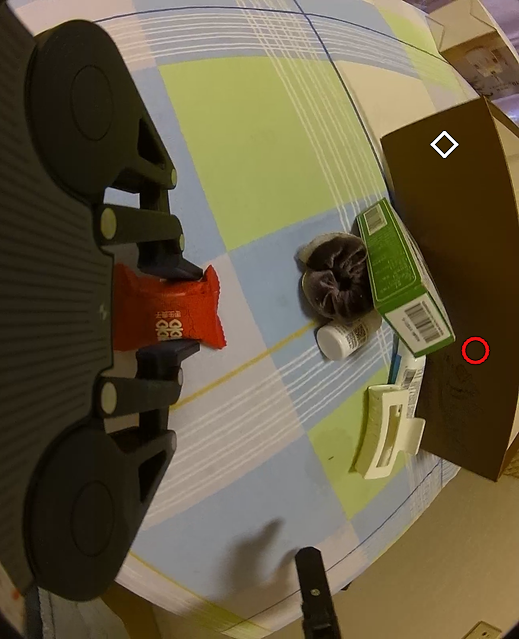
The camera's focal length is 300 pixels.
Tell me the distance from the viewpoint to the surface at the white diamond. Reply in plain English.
The depth of the surface at the white diamond is 0.180 m.
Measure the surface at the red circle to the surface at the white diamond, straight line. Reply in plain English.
The surface at the red circle and the surface at the white diamond are 0.173 m apart.
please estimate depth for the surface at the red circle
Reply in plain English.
The distance from the camera to the surface at the red circle comes out to 0.206 m.
